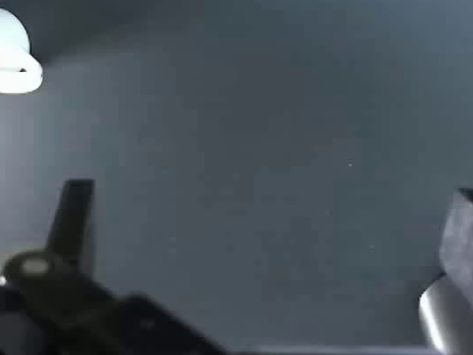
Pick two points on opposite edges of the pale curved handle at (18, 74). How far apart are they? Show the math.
Real size ≈ 3.8 cm
Opposite edges: (18, 49), (18, 92)
Apparent size = 92 - 49 = 43 px
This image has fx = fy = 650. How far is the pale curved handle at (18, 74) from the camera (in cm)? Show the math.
Distance from the camera = focal length × real size / apparent size = 650 × 3.8 / 43 = 57.4 cm
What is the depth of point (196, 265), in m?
0.663
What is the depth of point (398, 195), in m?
0.583
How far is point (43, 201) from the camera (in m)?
0.680
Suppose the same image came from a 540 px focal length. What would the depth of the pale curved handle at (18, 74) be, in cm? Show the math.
Distance from the camera = focal length × real size / apparent size = 540 × 3.8 / 43 = 47.7 cm
